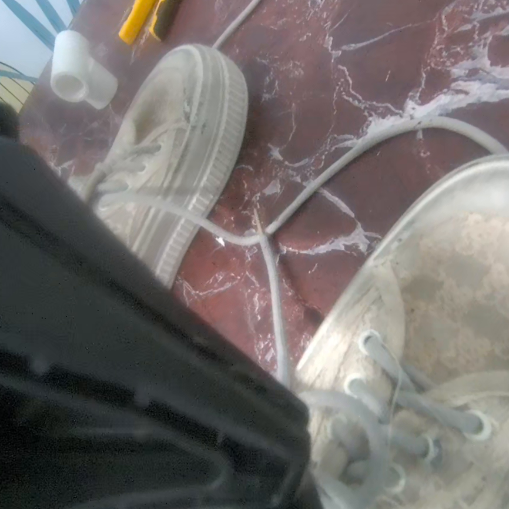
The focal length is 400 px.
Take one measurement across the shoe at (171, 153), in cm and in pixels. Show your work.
True span ≈ 9.2 cm
Opposite edges: (123, 117), (221, 190)
Span in pixels = √((221 - 123)² + (190 - 117)²) = 122 px
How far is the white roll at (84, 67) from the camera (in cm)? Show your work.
True span ≈ 5.7 cm
Opposite edges: (76, 102), (90, 46)
Span in pixels = √((90 - 76)² + (102 - 46)²) = 58 px
Depth = focal length · true span / span in pixels = 400 · 5.7 / 58 = 39.3 cm
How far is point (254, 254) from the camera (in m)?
0.254
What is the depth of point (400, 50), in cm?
24.3
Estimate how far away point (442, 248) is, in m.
0.148
